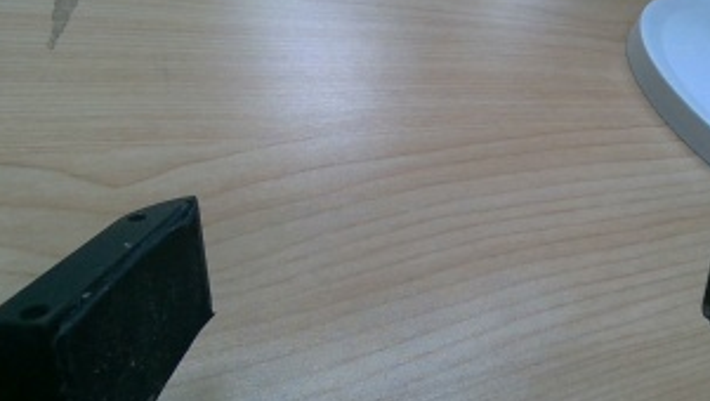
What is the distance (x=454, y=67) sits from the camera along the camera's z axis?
213mm

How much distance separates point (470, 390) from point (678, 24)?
0.784ft

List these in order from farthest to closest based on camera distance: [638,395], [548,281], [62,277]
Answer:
[548,281]
[638,395]
[62,277]

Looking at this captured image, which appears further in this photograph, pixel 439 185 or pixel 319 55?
pixel 319 55

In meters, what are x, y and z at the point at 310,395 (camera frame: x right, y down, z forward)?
(-0.010, 0.043, 0.115)

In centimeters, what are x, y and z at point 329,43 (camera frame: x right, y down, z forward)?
(-1.0, -6.3, 20.9)

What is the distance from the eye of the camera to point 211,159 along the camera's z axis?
0.16 m

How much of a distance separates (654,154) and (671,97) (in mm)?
34

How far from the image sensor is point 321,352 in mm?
122

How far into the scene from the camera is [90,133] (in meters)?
0.16

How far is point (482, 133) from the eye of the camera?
186mm

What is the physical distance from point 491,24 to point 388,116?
0.320 ft

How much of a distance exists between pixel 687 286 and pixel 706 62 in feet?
0.46

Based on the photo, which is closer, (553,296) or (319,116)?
(553,296)

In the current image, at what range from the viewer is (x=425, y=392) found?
118 millimetres

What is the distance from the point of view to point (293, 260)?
13.8 centimetres

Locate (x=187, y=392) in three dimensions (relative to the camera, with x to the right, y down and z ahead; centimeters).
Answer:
(-3.5, 4.1, 11.2)

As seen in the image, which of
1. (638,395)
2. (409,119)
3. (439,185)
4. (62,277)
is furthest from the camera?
(409,119)

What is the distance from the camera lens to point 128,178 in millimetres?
149

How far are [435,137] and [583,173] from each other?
0.06 metres

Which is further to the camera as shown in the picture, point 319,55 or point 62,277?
point 319,55

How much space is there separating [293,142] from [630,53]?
0.18 m

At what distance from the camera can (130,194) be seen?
0.478ft
